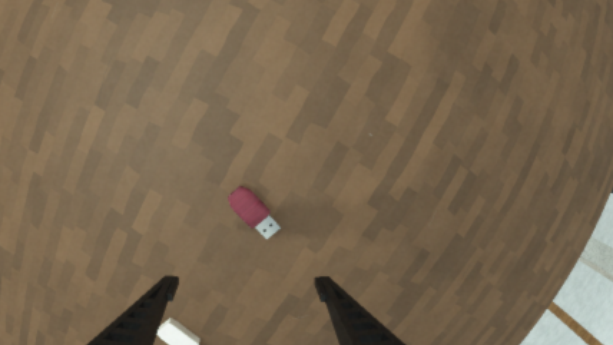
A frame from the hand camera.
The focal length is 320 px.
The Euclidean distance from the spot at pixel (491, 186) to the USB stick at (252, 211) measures 7.2 inches.
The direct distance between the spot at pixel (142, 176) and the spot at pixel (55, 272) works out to 4.8 inches.
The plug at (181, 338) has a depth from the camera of 8.2 inches.
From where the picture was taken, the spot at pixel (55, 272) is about 7.6 inches away.
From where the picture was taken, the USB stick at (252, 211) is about 7.6 inches away.
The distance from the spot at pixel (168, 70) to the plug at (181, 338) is 7.6 inches.
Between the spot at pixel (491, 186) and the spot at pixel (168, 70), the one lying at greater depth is the spot at pixel (491, 186).
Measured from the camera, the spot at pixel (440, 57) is 7.9 inches away.
